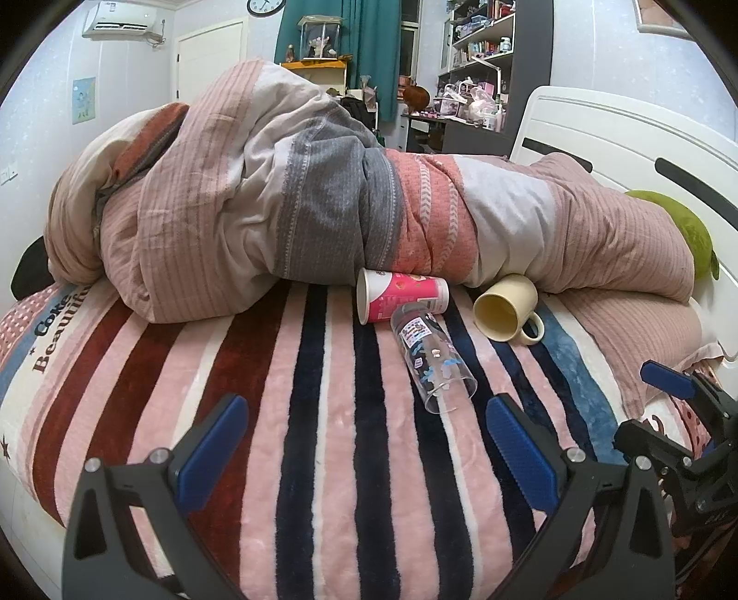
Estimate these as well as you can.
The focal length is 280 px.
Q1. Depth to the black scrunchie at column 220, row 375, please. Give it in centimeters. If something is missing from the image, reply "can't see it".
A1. can't see it

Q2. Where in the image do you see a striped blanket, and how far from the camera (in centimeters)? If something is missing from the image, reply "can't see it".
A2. column 322, row 416, 28.2 centimeters

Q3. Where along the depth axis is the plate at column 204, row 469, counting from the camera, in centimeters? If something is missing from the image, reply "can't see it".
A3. can't see it

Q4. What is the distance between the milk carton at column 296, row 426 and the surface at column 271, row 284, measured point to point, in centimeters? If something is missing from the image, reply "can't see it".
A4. can't see it

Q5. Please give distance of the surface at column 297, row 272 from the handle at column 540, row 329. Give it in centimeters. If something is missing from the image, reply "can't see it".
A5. About 38.7 centimeters

